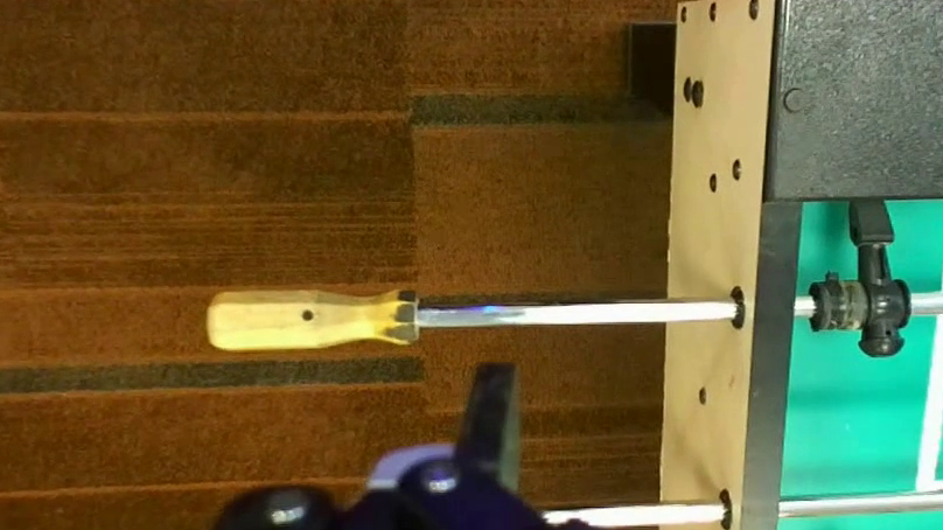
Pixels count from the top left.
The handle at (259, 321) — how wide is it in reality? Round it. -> 4cm
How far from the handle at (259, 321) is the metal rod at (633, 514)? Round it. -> 28cm
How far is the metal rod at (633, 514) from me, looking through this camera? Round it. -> 61cm
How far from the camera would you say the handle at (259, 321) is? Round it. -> 55cm
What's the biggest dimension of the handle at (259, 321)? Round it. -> 13cm
